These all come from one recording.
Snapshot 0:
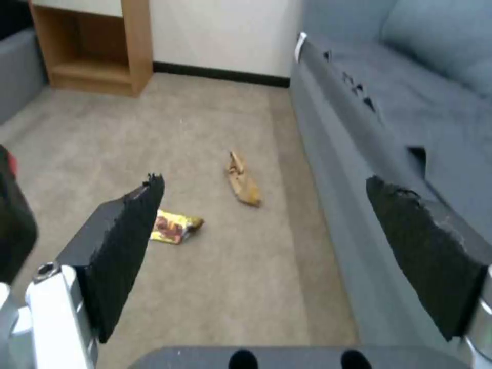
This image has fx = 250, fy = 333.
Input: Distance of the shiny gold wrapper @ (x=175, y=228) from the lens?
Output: Roughly 0.685 m.
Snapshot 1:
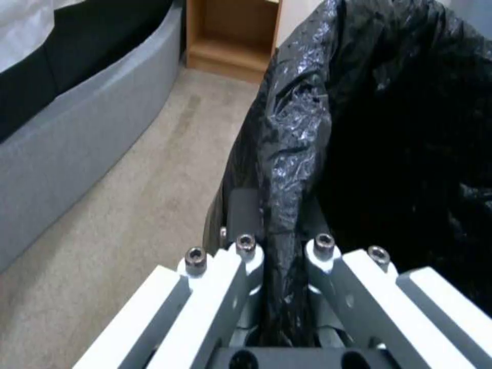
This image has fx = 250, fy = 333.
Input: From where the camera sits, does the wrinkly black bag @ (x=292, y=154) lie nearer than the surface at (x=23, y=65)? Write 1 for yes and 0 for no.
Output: 1
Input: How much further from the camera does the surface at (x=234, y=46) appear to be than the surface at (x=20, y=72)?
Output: By about 0.822 m.
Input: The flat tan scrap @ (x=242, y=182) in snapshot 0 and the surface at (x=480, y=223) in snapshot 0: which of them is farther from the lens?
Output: The flat tan scrap @ (x=242, y=182) in snapshot 0 is further.
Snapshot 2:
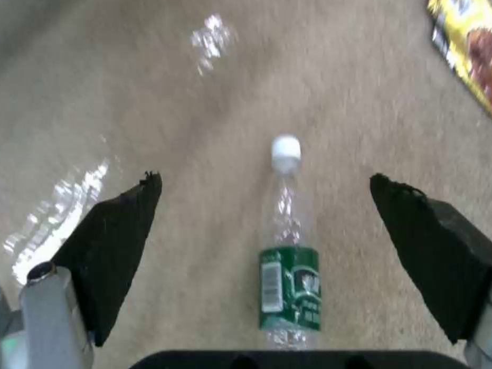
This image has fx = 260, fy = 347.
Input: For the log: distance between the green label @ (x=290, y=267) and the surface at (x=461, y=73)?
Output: Around 0.307 m.
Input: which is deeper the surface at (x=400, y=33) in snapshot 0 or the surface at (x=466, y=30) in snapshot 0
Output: It would be the surface at (x=400, y=33) in snapshot 0.
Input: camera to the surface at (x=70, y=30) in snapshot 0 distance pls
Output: Around 1.273 m.
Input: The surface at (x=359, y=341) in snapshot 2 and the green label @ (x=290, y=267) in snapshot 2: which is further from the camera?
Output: The surface at (x=359, y=341) in snapshot 2.
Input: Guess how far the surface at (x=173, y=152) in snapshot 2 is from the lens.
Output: Looks like 0.296 m.
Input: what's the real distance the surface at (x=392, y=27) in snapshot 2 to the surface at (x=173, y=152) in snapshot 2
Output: Roughly 0.311 m in a straight line.
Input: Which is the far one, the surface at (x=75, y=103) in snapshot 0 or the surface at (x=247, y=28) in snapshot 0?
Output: The farther one is the surface at (x=247, y=28) in snapshot 0.
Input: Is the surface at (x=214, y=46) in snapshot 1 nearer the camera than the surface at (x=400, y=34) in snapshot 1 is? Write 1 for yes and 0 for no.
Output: 0
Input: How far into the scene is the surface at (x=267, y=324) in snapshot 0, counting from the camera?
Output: 0.551 m from the camera.
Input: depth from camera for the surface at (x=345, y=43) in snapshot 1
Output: About 0.145 m.
